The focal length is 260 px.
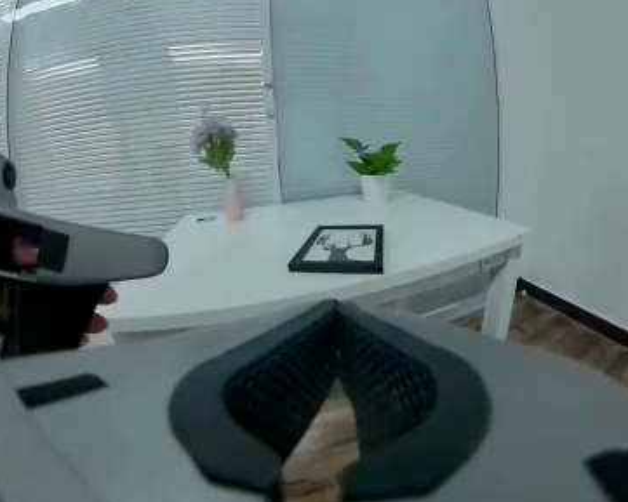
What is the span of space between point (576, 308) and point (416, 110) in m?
1.298

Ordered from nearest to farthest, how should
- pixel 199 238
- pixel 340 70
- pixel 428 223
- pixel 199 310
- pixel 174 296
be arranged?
pixel 199 310 < pixel 174 296 < pixel 428 223 < pixel 199 238 < pixel 340 70

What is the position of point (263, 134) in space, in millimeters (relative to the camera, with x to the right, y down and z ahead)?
(-182, -389, 838)

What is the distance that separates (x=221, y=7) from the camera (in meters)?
0.636

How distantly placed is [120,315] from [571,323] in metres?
1.747

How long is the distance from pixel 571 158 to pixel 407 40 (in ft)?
2.919

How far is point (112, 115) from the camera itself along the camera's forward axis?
28.25 inches

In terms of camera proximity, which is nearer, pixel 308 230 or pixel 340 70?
pixel 308 230

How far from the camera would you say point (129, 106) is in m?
0.719

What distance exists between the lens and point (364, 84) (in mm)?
821

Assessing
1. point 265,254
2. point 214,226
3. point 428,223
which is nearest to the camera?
point 265,254

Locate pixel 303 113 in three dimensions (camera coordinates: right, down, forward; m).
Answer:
(-0.047, -0.472, 0.832)

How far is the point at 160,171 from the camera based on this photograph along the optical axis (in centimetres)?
82.0

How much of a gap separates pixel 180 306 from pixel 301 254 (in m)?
0.209

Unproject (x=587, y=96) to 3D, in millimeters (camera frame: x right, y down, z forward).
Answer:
(1112, -553, 600)

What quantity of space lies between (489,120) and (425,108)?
391mm

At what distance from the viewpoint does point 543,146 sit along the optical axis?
854 millimetres

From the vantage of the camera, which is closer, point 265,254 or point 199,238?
point 265,254

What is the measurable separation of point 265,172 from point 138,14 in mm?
740

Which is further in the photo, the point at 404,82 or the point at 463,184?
the point at 463,184

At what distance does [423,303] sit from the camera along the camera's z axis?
1.256 meters

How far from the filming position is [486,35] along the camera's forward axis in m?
0.800

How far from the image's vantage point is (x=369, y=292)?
1.267 feet
